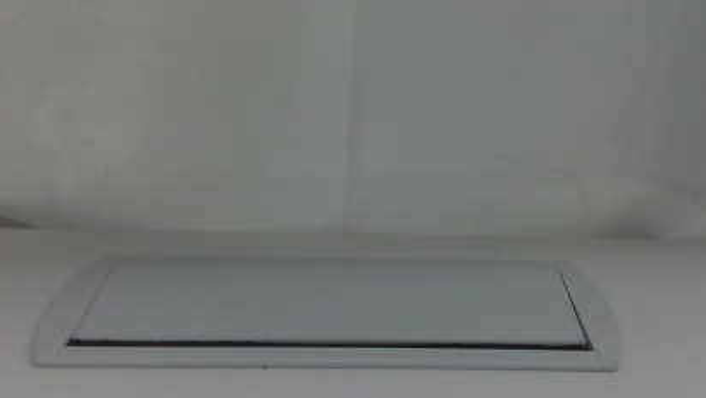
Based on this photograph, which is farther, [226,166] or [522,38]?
[226,166]

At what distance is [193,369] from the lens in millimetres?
433

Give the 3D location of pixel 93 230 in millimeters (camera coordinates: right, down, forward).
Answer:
(-190, 22, 589)

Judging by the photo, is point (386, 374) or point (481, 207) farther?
point (481, 207)

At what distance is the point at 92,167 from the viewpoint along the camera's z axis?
1.872ft

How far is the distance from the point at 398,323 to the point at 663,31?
0.256m

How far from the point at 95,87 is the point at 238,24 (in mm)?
110

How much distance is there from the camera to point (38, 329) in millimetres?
464

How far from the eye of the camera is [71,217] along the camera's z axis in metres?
0.591

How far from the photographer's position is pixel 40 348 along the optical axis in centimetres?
44.9

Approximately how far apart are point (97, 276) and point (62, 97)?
0.127 m

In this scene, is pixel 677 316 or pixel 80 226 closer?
pixel 677 316

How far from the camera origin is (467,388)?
16.42 inches

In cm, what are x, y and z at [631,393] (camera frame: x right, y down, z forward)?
(14.8, 10.4, 41.4)

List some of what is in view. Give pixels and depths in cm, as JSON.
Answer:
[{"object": "panel", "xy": [329, 312], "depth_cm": 48.2}]

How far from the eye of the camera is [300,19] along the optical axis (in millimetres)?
508

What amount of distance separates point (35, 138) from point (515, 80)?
33.7cm

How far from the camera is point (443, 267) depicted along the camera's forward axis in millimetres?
528
